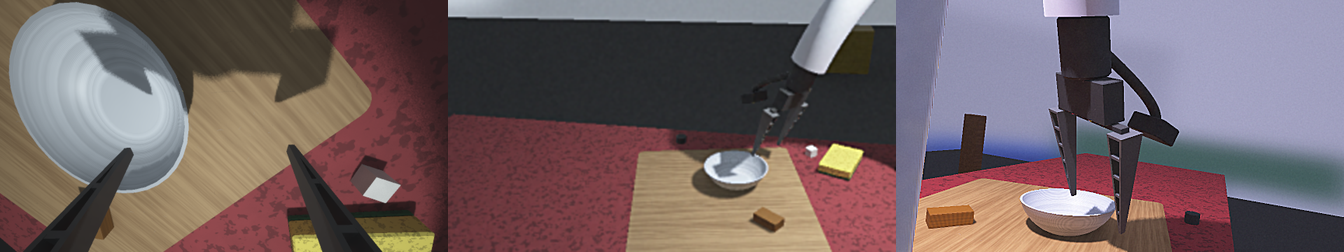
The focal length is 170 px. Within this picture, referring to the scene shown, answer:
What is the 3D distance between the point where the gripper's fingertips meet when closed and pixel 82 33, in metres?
0.130

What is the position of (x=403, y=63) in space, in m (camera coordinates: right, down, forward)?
(0.133, -0.046, 0.128)

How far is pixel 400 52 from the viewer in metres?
0.126

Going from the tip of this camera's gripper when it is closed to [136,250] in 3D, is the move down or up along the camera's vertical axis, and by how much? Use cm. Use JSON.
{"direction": "down", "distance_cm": 16.3}

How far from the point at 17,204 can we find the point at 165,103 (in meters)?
0.295

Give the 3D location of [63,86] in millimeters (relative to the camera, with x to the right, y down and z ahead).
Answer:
(-143, -35, 154)

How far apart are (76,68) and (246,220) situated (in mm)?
227

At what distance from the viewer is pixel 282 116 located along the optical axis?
0.501ft

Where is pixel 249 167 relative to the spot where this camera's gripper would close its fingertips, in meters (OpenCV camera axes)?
(0.035, 0.027, 0.061)

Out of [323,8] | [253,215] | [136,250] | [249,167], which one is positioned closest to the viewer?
[323,8]

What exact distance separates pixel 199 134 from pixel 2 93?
0.733ft

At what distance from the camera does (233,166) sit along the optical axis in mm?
177

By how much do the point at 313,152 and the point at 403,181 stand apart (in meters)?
0.084

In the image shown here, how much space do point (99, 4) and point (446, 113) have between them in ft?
0.961

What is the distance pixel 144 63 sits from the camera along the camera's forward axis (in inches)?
5.77

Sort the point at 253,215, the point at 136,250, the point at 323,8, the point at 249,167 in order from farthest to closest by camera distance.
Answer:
1. the point at 136,250
2. the point at 253,215
3. the point at 249,167
4. the point at 323,8

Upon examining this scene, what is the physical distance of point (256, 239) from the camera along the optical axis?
0.677 feet

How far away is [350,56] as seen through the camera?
13.1 centimetres

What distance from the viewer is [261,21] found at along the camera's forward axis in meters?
0.131

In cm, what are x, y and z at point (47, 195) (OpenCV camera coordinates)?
(-23.9, 9.5, 23.4)

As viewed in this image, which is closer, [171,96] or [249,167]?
[171,96]

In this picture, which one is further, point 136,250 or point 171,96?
point 136,250

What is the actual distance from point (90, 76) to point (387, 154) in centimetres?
27.7

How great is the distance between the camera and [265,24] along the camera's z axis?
0.131 metres

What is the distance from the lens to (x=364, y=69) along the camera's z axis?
0.132 m

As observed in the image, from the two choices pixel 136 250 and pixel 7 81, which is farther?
pixel 136 250

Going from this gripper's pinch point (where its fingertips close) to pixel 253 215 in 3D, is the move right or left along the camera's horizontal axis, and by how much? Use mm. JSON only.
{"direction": "right", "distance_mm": 42}
